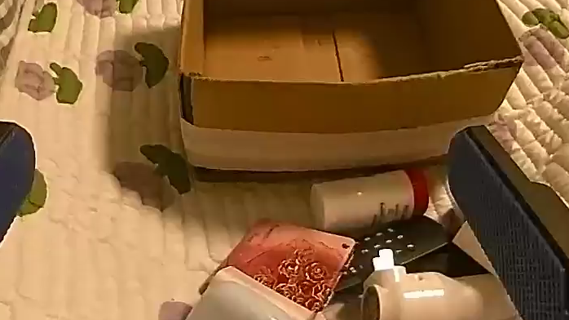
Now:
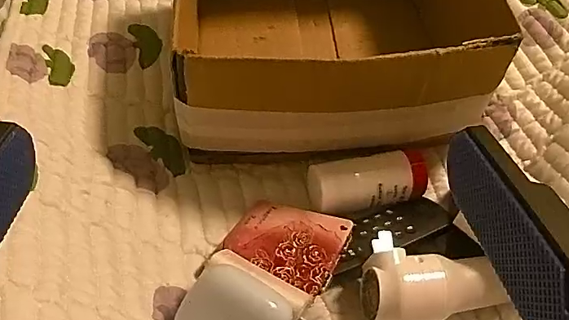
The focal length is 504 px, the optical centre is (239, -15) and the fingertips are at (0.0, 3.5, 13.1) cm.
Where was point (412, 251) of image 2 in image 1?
[412, 268]
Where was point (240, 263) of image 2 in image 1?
[243, 279]
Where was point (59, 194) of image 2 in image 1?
[67, 211]
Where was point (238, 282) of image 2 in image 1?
[241, 298]
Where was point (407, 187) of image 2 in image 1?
[408, 205]
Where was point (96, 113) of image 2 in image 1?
[103, 130]
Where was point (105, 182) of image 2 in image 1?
[112, 199]
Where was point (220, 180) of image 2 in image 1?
[225, 198]
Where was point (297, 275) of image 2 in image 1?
[299, 292]
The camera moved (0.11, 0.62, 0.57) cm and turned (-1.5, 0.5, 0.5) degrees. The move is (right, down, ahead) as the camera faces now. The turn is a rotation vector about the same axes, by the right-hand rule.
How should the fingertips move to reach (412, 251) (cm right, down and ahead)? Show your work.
Match in image 1: (412, 268)
Lens distortion: too large to triangulate
Depth ≈ 27.3 cm
Right of the camera ≈ 10.9 cm
Down from the camera ≈ 16.8 cm
From the fingertips = (right, down, depth) - fingertips = (10.9, 16.8, 27.3) - (0.0, 3.5, 13.1) = (10.9, 13.3, 14.2) cm
Would closing now pinch that exact spot? no
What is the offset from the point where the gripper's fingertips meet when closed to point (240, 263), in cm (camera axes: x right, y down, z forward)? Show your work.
Match in image 1: (243, 279)
Lens distortion: too large to triangulate
Depth ≈ 22.8 cm
Right of the camera ≈ 0.0 cm
Down from the camera ≈ 14.1 cm
From the fingertips = (right, down, depth) - fingertips = (0.0, 14.1, 22.8) - (0.0, 3.5, 13.1) = (0.0, 10.6, 9.7) cm
Would closing now pinch that exact spot? no
